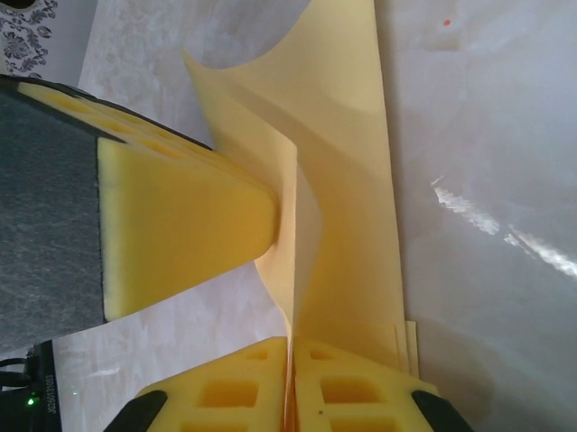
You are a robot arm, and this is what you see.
Checking: how far is the point at (507, 57) from my camera right now? A rough figure will do.
About 7 centimetres
What distance separates the point at (65, 380) from the camera? A rough figure will do.
About 29 centimetres
What's the camera depth reading for the point at (483, 288)? A rough figure will do.
About 7 centimetres
How far is the point at (562, 243) from me, looking through this camera? A rough figure will do.
About 6 centimetres
